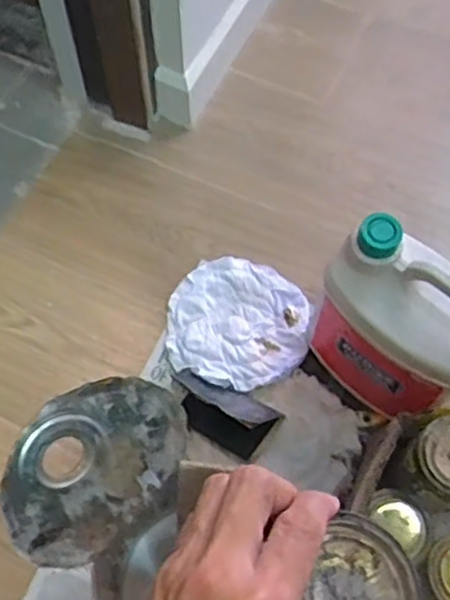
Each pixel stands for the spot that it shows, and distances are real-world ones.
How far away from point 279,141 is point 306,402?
0.404 m

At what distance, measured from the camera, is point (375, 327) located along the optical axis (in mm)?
681

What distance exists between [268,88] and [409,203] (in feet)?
0.877

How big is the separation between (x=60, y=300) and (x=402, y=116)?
56.9cm

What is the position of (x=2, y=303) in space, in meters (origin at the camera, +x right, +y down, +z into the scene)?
(-0.280, 0.004, 0.869)

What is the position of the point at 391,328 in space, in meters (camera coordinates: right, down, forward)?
(0.161, 0.027, 0.675)

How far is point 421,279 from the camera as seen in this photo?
2.105 feet

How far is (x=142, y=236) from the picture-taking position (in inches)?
36.61

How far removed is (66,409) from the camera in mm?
501

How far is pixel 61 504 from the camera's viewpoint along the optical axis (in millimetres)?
517

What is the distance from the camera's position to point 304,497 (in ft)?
1.062

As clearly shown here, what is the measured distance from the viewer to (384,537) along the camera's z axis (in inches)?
13.19

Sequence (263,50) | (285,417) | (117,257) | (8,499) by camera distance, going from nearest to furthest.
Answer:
(8,499), (285,417), (117,257), (263,50)

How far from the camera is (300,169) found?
0.993 meters

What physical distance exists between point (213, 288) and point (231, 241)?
0.091 m

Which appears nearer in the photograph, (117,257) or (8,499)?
(8,499)

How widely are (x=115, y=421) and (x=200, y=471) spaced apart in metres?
0.103

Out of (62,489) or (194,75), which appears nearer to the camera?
(62,489)

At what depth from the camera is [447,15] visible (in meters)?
1.181

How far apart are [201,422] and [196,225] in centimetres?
28.7

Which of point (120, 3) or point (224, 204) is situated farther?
point (224, 204)

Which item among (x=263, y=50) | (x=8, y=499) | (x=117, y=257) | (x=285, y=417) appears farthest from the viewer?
(x=263, y=50)

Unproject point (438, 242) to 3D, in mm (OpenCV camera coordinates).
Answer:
(295, -79, 961)
